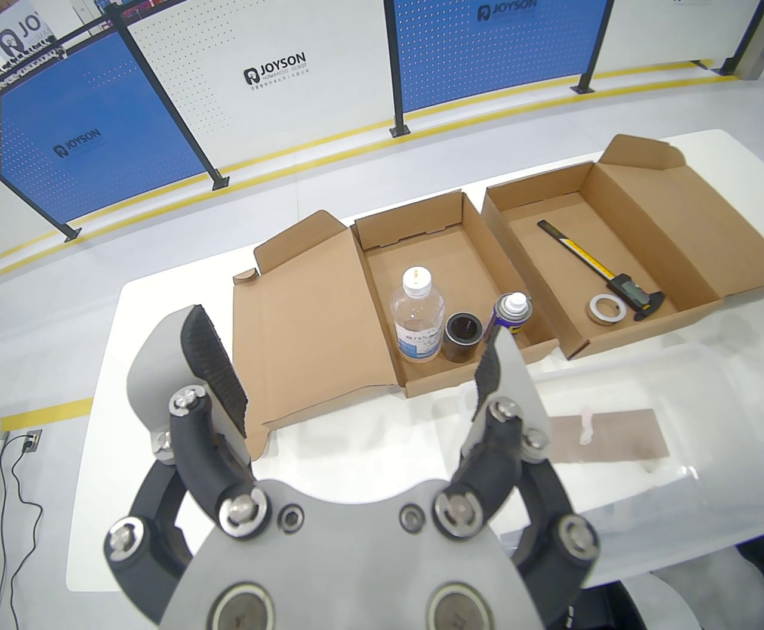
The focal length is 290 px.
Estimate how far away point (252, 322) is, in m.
0.53
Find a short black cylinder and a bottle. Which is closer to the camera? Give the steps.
Short black cylinder: pixel (462, 333), depth ≈ 40.5 cm
Bottle: pixel (418, 305), depth ≈ 32.1 cm
Compare the depths: 32.1 < 40.5
Closer to the camera: bottle
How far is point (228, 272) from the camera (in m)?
0.61
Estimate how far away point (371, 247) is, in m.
0.56
